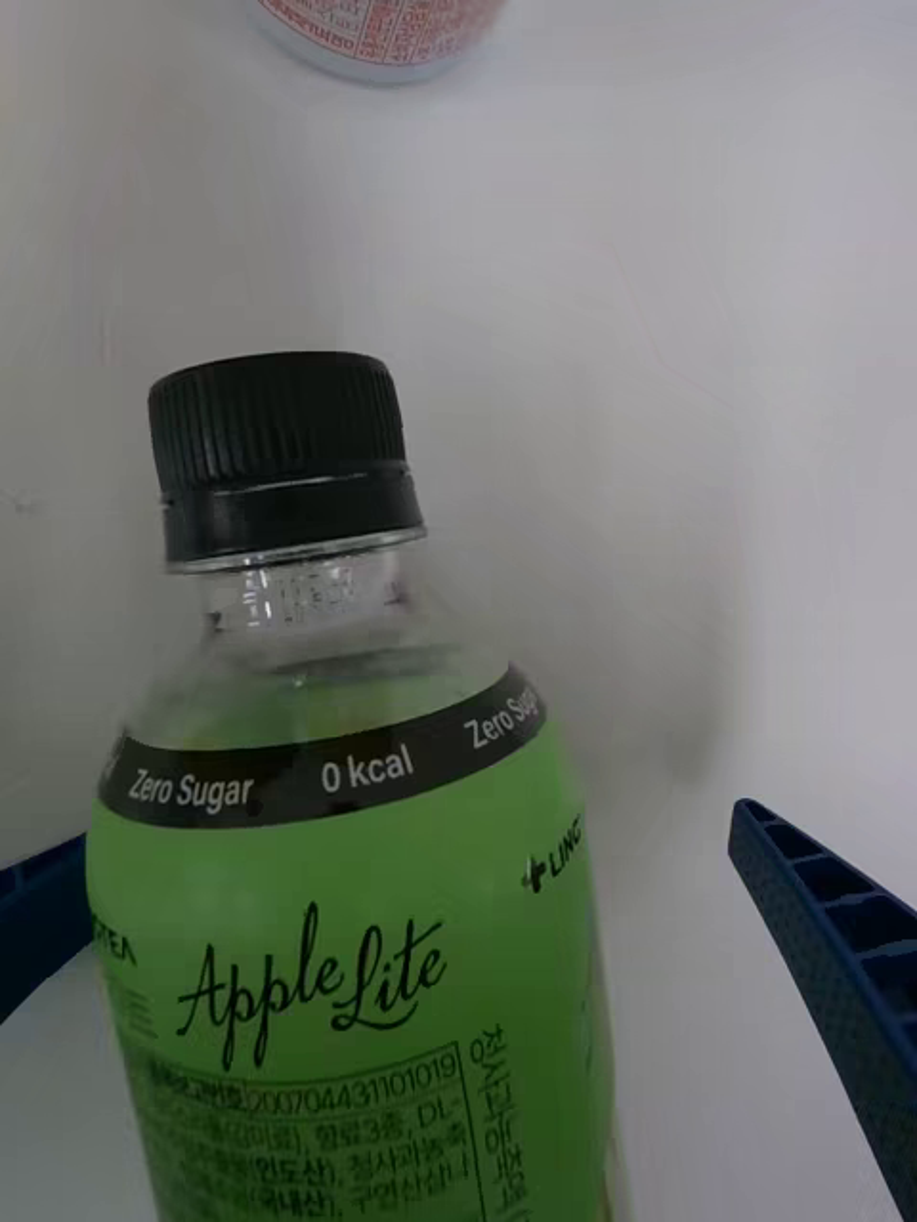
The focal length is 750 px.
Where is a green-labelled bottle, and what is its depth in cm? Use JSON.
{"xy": [354, 955], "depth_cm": 7.0}
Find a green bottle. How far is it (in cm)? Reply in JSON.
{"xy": [346, 915], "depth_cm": 7.0}
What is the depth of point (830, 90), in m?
0.153
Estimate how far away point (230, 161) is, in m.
0.119
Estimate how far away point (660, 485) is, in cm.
14.9
